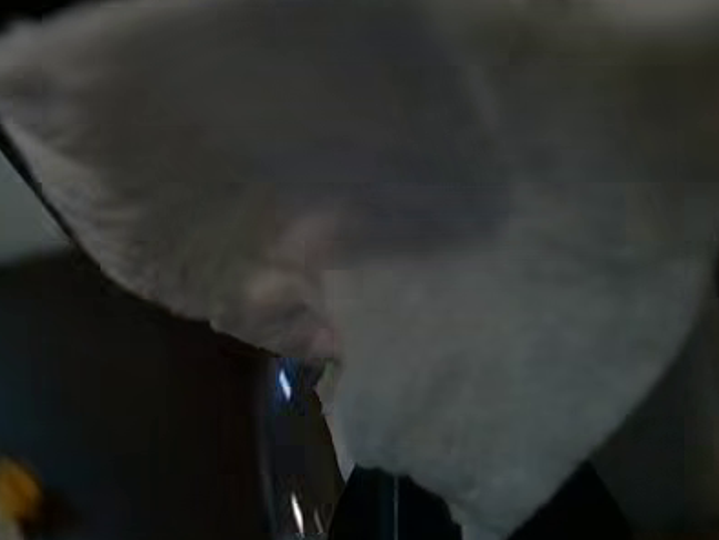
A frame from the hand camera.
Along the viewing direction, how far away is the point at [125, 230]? 7.5 cm
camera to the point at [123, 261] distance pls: 7.8 cm
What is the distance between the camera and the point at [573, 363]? 6.4 cm
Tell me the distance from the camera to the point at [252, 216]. 7.5 cm
